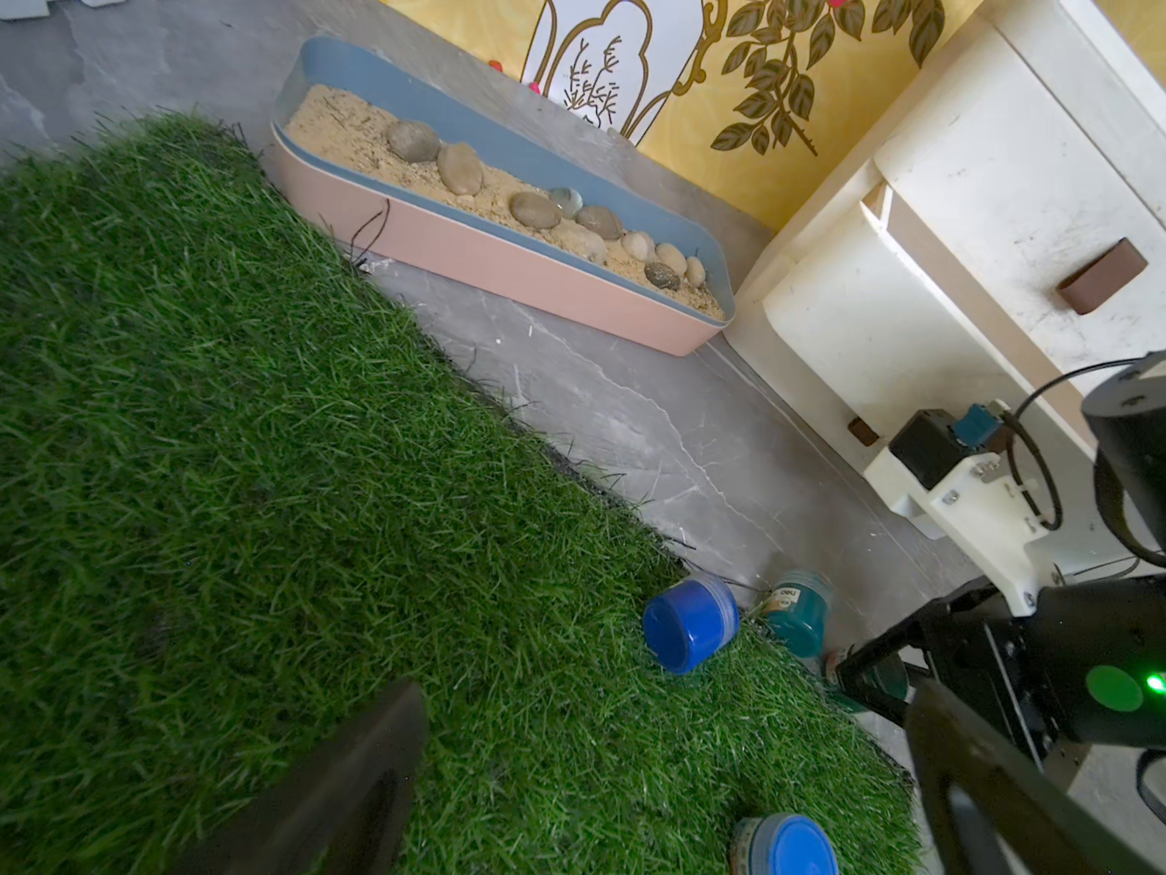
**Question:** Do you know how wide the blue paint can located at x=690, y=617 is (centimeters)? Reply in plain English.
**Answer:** For the blue paint can located at x=690, y=617, the width is 4.4 centimeters.

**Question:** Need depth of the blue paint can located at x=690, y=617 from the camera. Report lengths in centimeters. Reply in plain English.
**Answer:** The distance from the camera to the blue paint can located at x=690, y=617 is 21.5 centimeters.

